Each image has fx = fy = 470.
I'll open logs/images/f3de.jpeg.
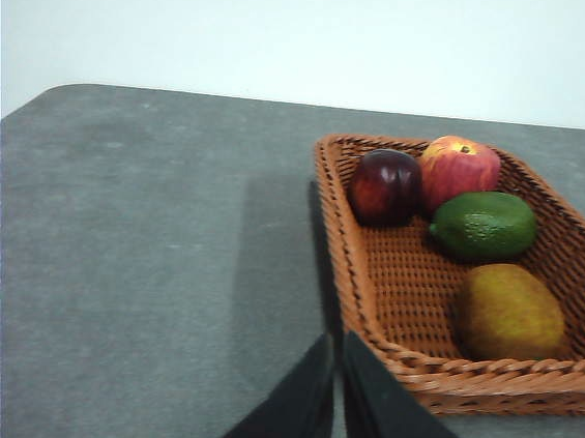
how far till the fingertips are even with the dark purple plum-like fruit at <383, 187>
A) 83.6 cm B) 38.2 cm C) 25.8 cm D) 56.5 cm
C) 25.8 cm
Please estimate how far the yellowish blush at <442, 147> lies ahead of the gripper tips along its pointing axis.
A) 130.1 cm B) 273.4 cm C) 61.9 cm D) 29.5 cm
D) 29.5 cm
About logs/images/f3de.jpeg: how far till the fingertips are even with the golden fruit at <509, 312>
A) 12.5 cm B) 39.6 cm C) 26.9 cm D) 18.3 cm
A) 12.5 cm
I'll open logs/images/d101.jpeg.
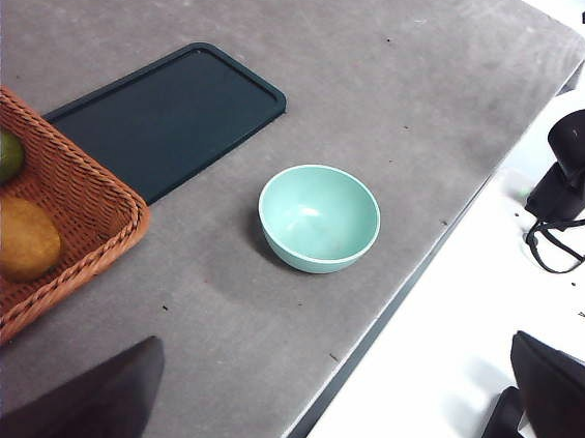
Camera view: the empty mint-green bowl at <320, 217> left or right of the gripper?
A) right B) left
B) left
